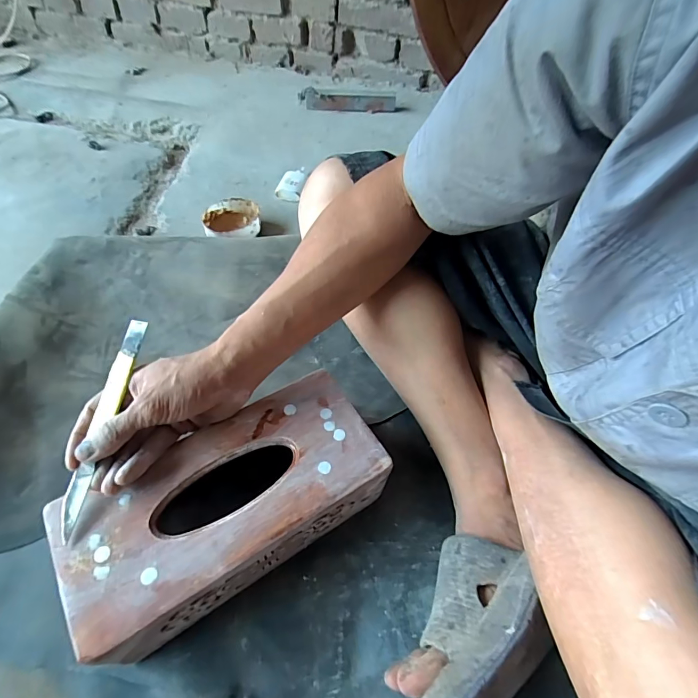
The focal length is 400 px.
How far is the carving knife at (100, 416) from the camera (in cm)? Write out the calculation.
Edge pixels: (140, 321), (60, 533)
Actual span across the line of sight: about 18.8 cm
Span in pixels = sqrt((140 - 60)^2 + (533 - 321)^2) = 227 px
Distance from the camera = focal length * actual span / span in pixels = 400 * 18.8 / 227 = 33.1 cm
